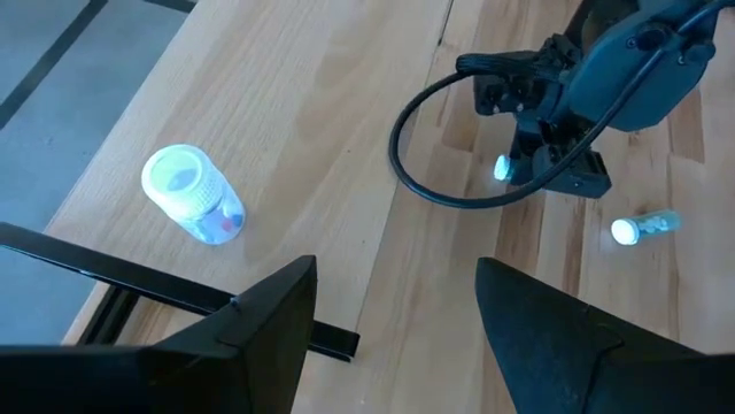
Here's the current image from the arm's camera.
[INFO] lateral gap from the gripper to the white-capped bottle at pixel (190,194) (cm; positive means right): -9.0
[INFO] TCP advance needed to reach the white-capped bottle at pixel (190,194) (cm): 5.9
[INFO] the white-capped bottle at pixel (190,194) height off gripper centerline, wrist view (cm; use signs: + is down): -0.6
